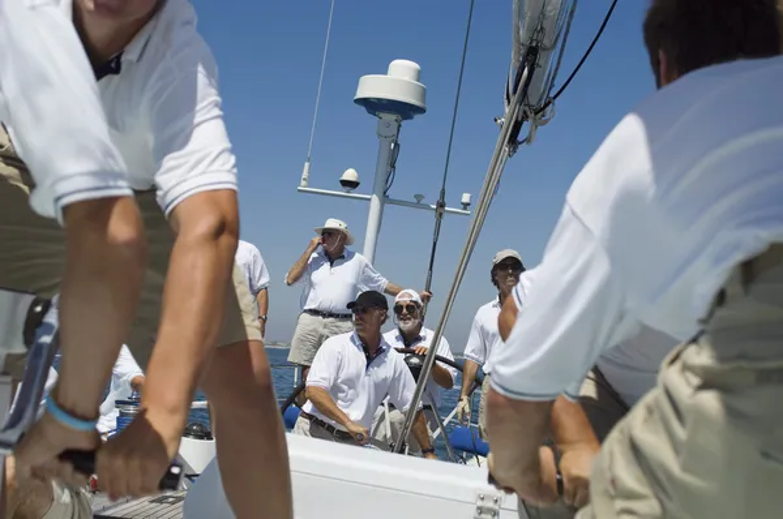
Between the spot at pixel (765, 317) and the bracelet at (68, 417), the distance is 0.82m.
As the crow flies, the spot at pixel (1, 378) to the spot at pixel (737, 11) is 1.04m.
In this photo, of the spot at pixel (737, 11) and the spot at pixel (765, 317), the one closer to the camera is the spot at pixel (765, 317).
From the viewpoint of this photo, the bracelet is 1.54m away.
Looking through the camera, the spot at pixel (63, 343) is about 1.56m away.
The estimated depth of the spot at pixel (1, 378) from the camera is 1.64m.
